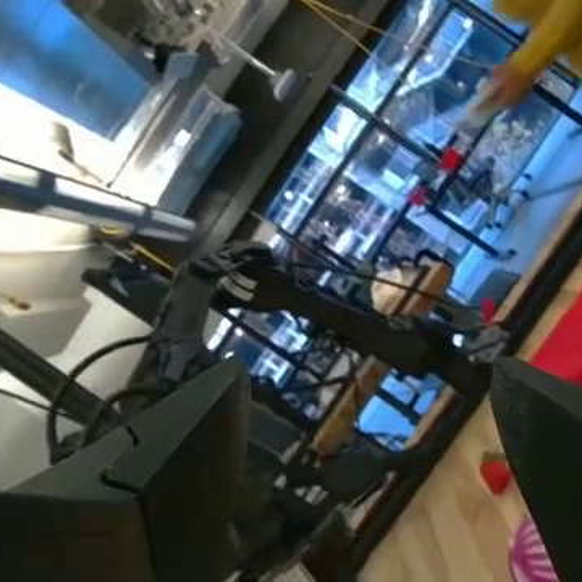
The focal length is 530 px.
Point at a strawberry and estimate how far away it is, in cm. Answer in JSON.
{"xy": [497, 477], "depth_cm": 56.7}
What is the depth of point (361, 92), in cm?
417.4
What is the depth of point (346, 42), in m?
4.158
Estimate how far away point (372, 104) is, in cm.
417.0
